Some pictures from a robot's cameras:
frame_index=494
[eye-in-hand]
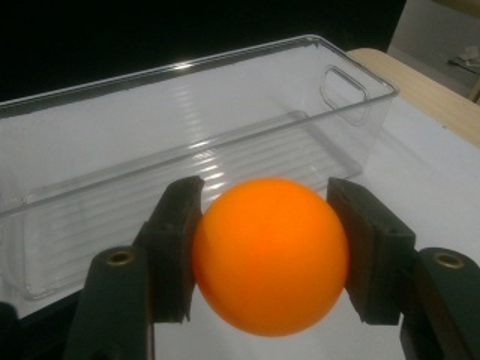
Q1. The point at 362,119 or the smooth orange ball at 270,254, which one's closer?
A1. the smooth orange ball at 270,254

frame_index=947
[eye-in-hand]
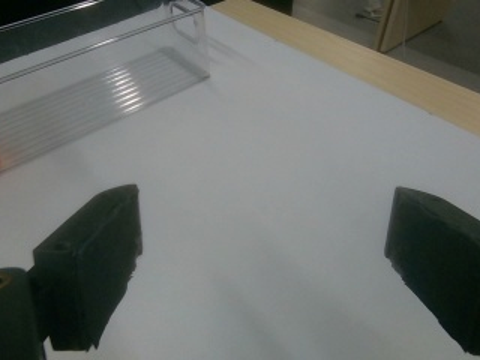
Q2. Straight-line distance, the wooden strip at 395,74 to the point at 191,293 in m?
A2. about 0.331 m

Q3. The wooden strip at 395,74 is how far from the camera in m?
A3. about 0.373 m

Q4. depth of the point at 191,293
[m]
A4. about 0.195 m

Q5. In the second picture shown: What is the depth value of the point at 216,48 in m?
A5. about 0.391 m

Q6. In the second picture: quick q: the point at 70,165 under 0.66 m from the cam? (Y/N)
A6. Y

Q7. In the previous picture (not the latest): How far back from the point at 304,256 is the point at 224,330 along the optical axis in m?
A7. about 0.108 m

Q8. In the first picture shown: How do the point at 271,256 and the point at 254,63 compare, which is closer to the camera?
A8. the point at 271,256

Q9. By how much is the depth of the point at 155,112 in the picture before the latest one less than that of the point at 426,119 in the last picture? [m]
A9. 0.046 m

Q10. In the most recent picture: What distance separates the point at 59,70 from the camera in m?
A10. about 0.253 m

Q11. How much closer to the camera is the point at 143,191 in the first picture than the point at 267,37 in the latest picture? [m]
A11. 0.239 m

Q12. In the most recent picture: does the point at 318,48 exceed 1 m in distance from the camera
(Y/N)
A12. N

